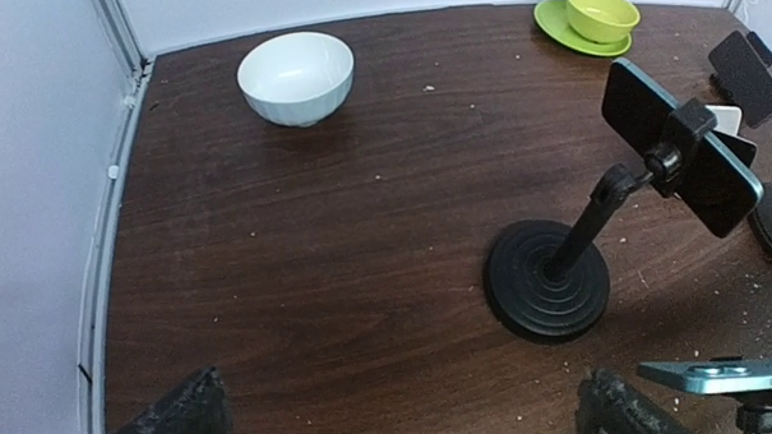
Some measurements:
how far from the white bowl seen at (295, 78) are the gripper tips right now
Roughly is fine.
415 millimetres.
